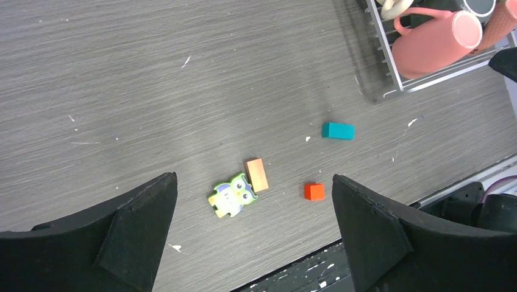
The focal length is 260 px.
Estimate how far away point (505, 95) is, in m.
0.596
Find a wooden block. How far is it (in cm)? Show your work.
Pixel: (253, 165)
Edge pixels: (252, 160), (260, 190)
Size in pixels = √((260 − 252)² + (190 − 160)²) = 31 px
True size ≈ 5.0 cm
Distance = focal length × true size ÷ size in pixels = 260 × 5.0 ÷ 31 = 41.9 cm
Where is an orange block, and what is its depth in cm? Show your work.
Pixel: (314, 188)
Edge pixels: (304, 192), (324, 192)
Size in pixels = 324 − 304 = 20 px
True size ≈ 3.2 cm
Distance = focal length × true size ÷ size in pixels = 260 × 3.2 ÷ 20 = 41.6 cm
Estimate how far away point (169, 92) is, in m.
0.413
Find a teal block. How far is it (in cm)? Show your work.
Pixel: (335, 131)
Edge pixels: (322, 129), (354, 132)
Size in pixels = √((354 − 322)² + (132 − 129)²) = 32 px
True size ≈ 5.6 cm
Distance = focal length × true size ÷ size in pixels = 260 × 5.6 ÷ 32 = 45.5 cm
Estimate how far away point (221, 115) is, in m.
0.432
